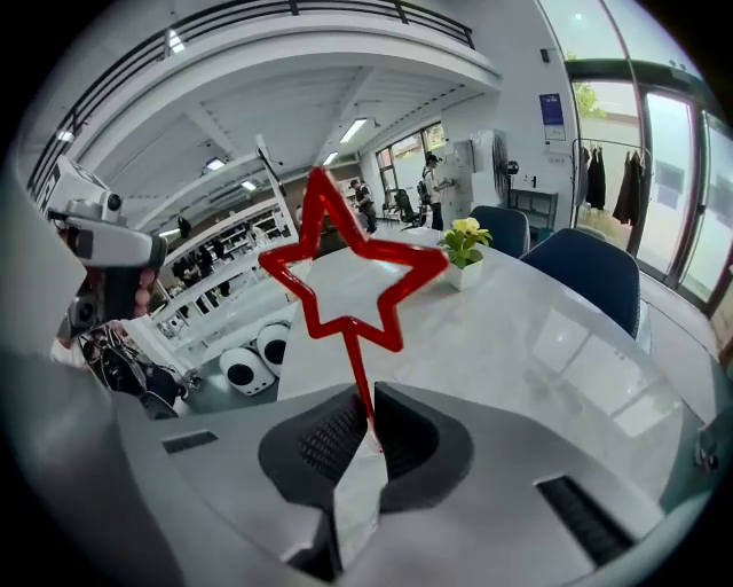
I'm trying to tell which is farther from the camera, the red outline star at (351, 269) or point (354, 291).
red outline star at (351, 269)
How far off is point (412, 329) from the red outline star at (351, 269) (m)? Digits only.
0.403
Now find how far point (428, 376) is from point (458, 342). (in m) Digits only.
0.091
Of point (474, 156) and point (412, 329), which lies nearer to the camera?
point (412, 329)
